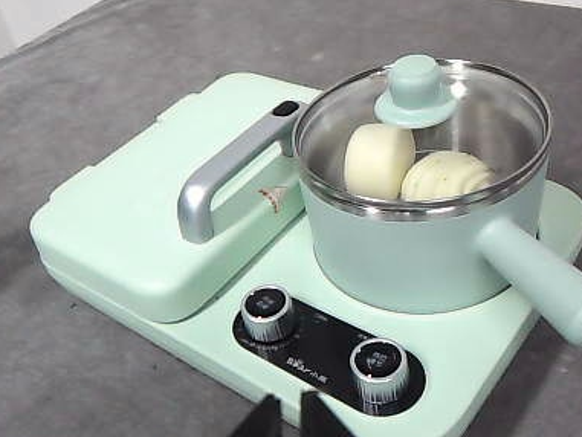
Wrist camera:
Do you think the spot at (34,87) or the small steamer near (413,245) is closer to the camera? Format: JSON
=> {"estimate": "small steamer near (413,245)"}
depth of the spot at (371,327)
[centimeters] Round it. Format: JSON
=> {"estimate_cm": 43}
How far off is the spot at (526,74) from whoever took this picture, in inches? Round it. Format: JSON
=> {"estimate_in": 29}
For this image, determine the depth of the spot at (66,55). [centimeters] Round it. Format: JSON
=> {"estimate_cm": 95}
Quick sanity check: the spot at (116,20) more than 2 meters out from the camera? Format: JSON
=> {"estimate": false}
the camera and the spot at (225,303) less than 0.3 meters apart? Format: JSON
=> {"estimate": false}
